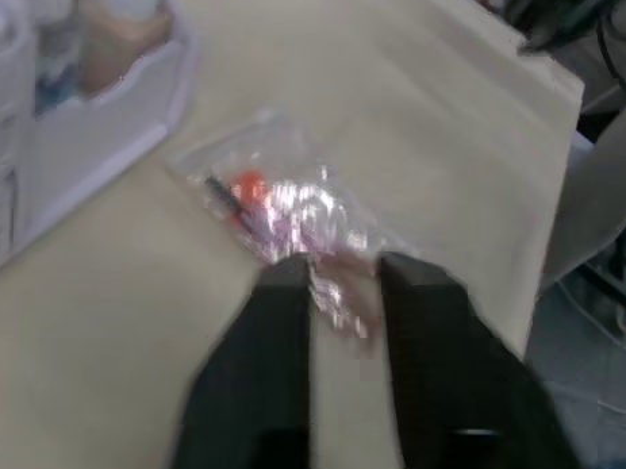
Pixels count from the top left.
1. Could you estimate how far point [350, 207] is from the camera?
363 mm
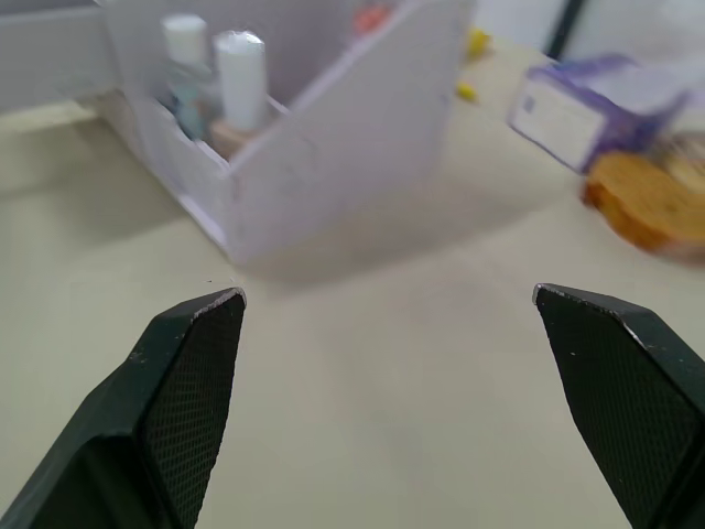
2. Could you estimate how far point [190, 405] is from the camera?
68 mm
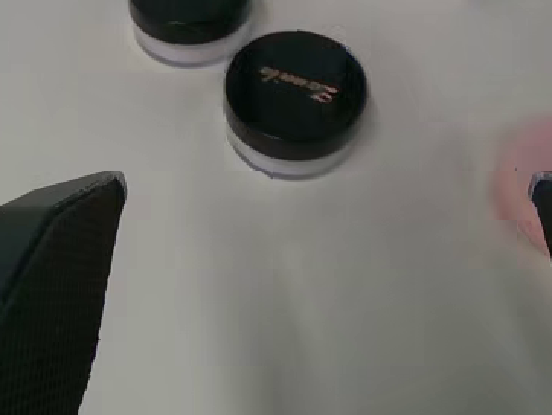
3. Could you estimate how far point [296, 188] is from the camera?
237 mm
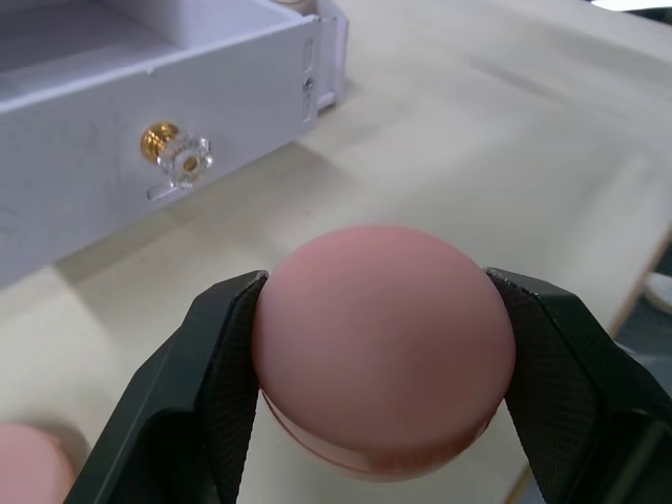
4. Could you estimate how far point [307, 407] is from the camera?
69 mm
